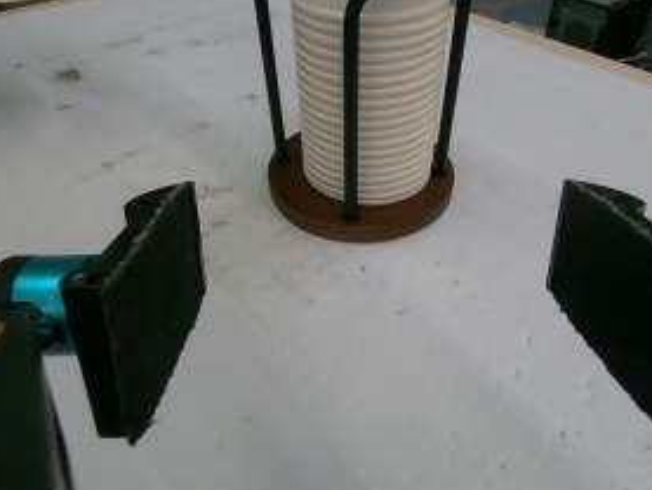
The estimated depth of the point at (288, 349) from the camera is 21.7 cm.
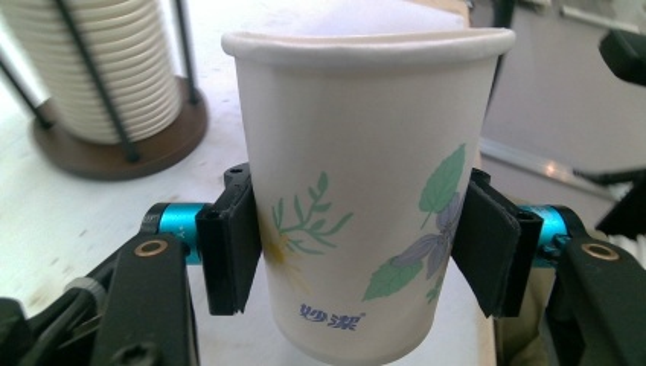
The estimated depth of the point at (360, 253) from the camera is 6.8 cm.
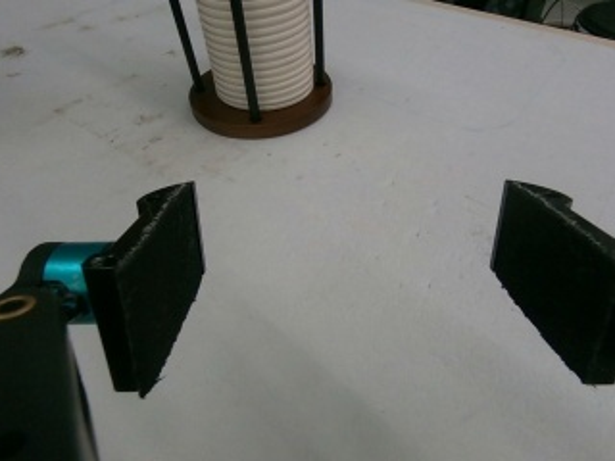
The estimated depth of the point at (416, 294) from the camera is 19.3 cm.
